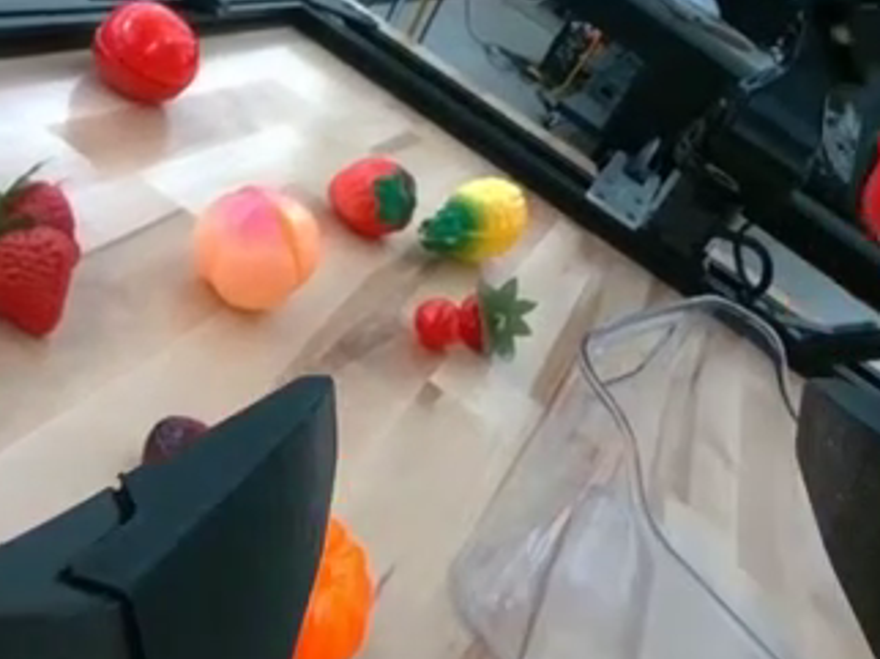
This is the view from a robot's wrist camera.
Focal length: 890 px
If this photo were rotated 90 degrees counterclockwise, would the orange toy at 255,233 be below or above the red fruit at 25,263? Above.
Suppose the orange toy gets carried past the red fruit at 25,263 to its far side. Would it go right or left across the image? Left.
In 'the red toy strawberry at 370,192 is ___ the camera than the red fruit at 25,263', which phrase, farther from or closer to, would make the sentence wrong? Closer to.
